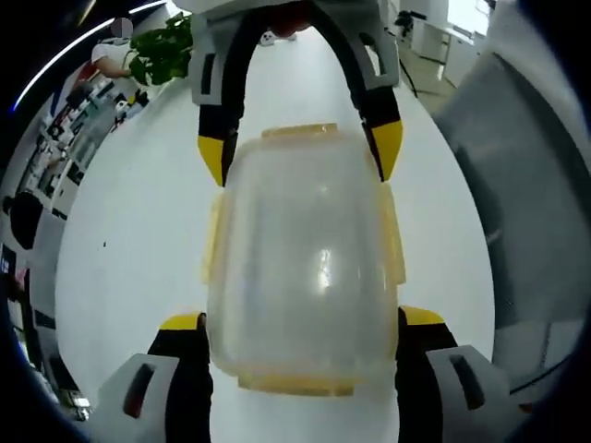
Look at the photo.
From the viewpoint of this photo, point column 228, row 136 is 4.6 inches away.
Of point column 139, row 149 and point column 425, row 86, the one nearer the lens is point column 139, row 149.
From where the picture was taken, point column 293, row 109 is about 10.7 inches away.
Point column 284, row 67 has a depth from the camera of 14.1 inches.
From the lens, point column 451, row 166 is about 7.6 inches away.
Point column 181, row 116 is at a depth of 13.4 inches.
